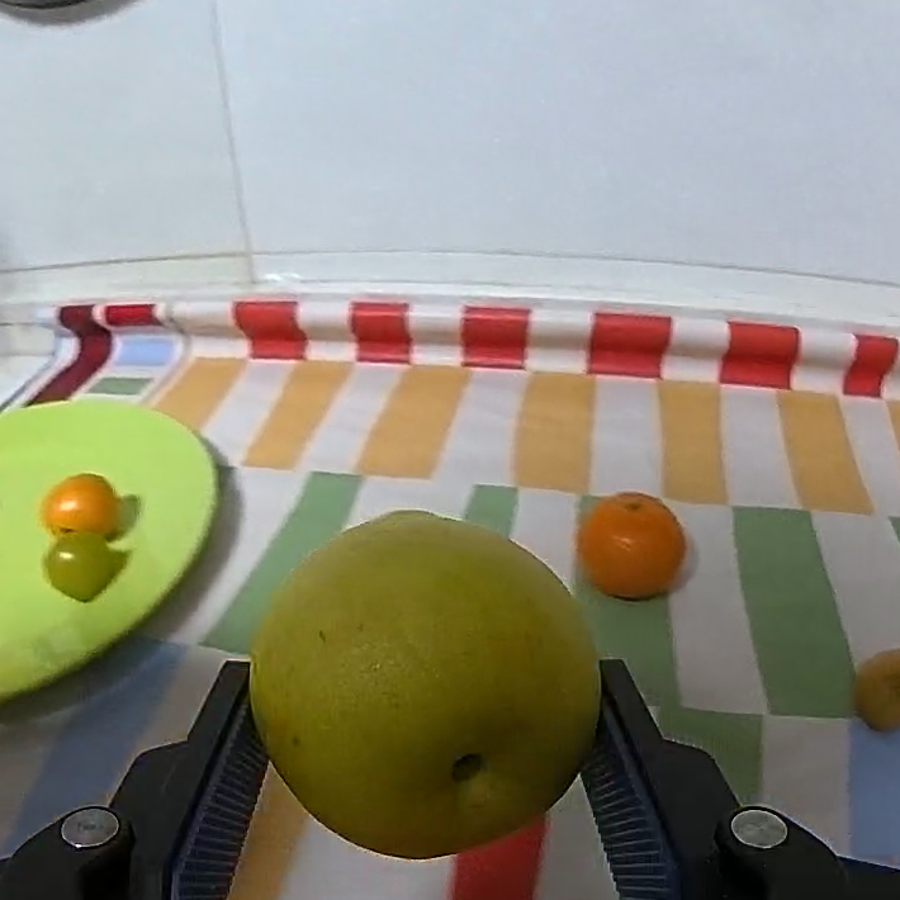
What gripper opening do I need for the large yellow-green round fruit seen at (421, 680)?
About 45 millimetres
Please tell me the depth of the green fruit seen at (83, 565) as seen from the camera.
About 287 millimetres
